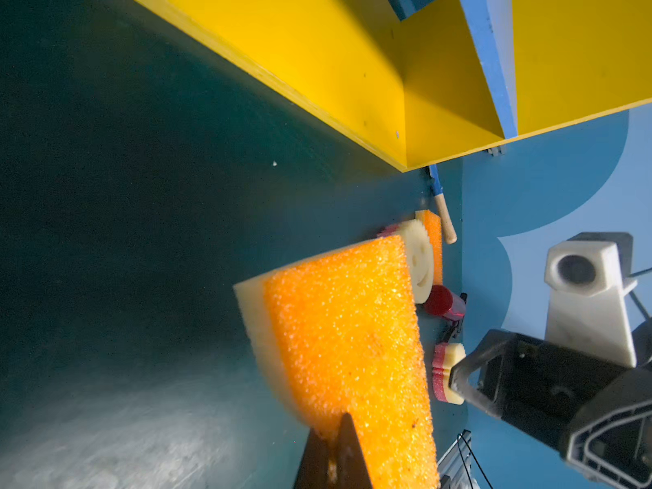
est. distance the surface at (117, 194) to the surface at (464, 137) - 36.3 centimeters
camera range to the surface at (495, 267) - 68.5 centimeters
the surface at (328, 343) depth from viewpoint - 8.5 centimeters
